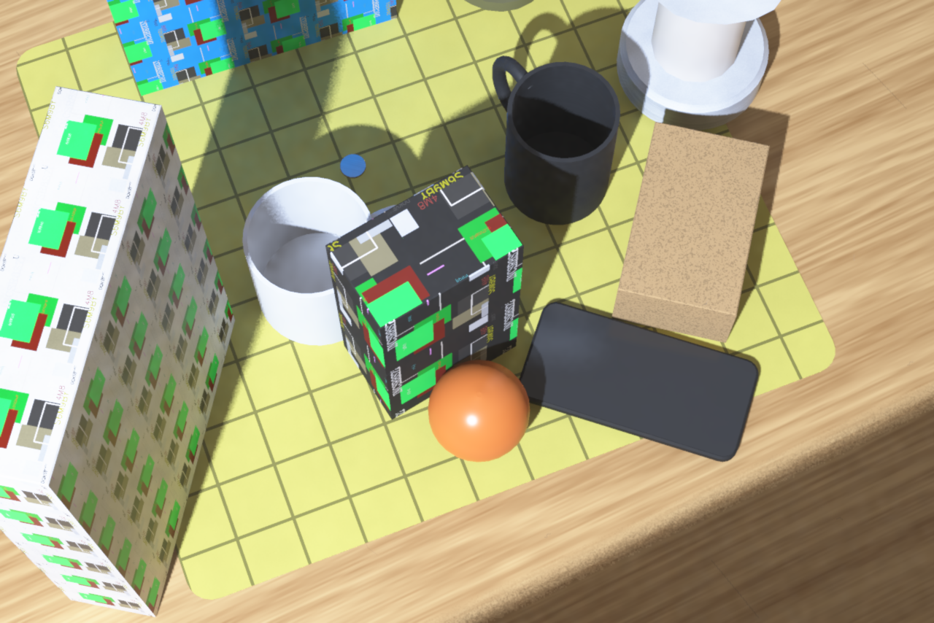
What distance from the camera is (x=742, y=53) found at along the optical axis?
124.1cm

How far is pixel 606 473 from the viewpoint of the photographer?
45.89 inches

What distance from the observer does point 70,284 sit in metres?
0.875

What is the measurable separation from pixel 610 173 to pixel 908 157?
0.219 metres

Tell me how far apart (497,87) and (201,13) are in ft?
0.689

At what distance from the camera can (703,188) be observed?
1182 millimetres

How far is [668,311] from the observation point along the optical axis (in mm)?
1170

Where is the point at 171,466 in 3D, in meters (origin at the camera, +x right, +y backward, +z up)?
(-0.184, -1.094, -0.097)

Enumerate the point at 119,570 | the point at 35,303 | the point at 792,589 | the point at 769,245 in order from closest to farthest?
the point at 35,303, the point at 119,570, the point at 792,589, the point at 769,245

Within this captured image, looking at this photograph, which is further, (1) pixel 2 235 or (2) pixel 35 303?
(1) pixel 2 235

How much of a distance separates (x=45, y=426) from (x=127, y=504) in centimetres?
16.1

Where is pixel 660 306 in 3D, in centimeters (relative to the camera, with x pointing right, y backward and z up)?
(12.9, -116.5, 0.4)

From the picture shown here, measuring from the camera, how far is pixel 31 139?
125.5 centimetres

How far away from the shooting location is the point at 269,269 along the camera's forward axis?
121.4 cm

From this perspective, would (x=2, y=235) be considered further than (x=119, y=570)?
Yes

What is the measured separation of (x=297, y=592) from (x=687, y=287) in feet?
1.063

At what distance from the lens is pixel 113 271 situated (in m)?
0.881
